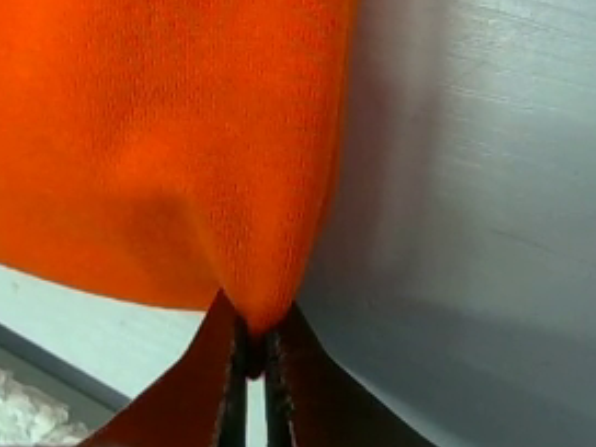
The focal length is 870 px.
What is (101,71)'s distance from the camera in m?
0.128

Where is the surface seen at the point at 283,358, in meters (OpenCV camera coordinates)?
(-0.002, 0.017, 0.113)

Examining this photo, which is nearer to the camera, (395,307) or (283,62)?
(283,62)

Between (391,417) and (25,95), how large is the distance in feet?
0.265

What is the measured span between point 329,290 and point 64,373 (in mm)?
88

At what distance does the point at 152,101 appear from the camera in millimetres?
127

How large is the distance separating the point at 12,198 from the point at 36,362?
0.216 feet

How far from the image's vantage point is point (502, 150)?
0.115m

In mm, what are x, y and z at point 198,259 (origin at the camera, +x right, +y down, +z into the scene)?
(-17, 6, 142)

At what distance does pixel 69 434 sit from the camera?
0.652 feet

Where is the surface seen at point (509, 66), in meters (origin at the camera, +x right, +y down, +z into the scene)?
(0.027, -0.020, 0.109)

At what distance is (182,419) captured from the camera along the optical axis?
0.298 ft

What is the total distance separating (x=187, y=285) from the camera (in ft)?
0.492

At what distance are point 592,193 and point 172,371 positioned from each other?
0.057 meters

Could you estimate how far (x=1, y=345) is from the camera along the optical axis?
0.699ft

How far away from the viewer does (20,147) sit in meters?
0.144

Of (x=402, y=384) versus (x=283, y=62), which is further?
(x=402, y=384)

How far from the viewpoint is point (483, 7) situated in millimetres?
107

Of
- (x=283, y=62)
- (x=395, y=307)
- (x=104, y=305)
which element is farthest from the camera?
(x=104, y=305)

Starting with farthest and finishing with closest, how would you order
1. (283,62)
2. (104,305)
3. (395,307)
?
(104,305), (395,307), (283,62)

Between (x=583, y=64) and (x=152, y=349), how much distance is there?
109 mm
